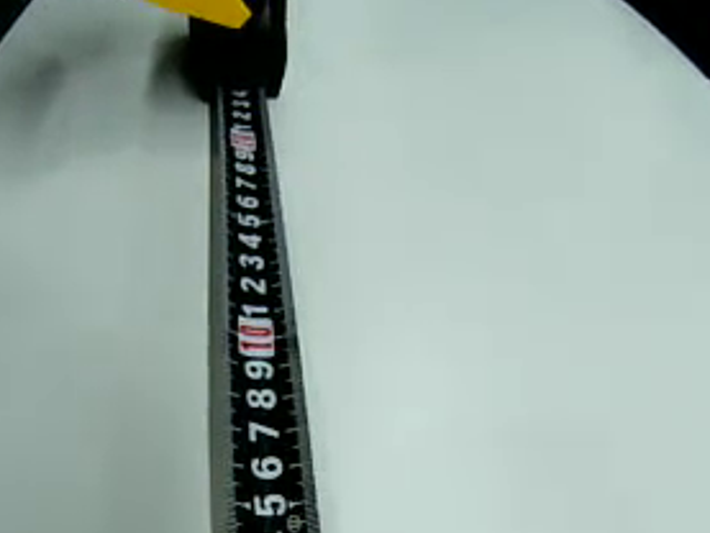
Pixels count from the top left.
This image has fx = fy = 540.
Q: Relative to the spot at (454, 280), how far back does the spot at (488, 155) sit? Roughly is fine.
A: About 5 centimetres.
Q: What is the depth value of the case @ (239, 60)? Roughly is fine.
A: About 24 centimetres.
Q: How much distance lies between the spot at (524, 344) and the spot at (488, 155), point to point? Roughly is fine.
A: About 10 centimetres.
Q: which one is more distant the spot at (693, 167) or the spot at (401, 393)
A: The spot at (693, 167).
Q: Which object lies further away from the lens, the spot at (567, 201) or the spot at (524, 344)?
A: The spot at (567, 201).
Q: how far is the case @ (239, 60) from the spot at (401, 393) in real life
Roughly is fine.
A: About 17 centimetres.
